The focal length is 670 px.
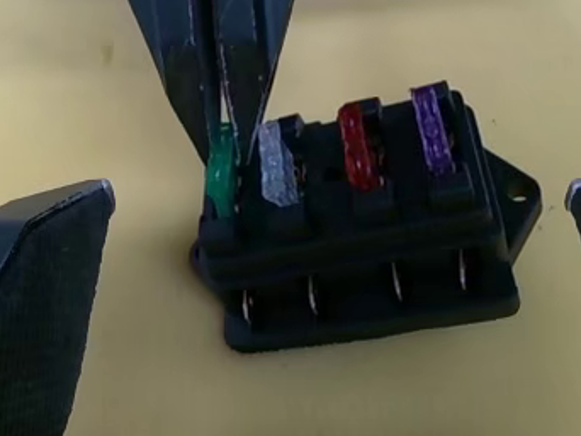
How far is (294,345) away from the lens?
0.144 metres

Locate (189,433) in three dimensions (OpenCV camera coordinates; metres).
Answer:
(-0.020, 0.042, 0.136)

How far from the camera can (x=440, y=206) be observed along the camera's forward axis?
0.131 metres

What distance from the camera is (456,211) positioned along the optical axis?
0.132 m

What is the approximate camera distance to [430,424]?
134mm

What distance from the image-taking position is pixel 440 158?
134 millimetres

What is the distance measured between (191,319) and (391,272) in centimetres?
4.5

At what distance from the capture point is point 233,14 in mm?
120

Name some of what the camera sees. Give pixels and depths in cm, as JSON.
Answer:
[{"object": "black fuse box", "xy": [357, 236], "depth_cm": 13.3}]

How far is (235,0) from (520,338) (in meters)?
0.091

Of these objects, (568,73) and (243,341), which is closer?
(243,341)

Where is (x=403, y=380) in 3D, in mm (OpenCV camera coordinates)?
(23, 33, 141)

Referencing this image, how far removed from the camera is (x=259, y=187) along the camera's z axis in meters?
0.141

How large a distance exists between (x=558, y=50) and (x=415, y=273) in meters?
0.096

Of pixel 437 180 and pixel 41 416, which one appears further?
pixel 437 180

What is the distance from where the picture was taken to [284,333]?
0.142 meters
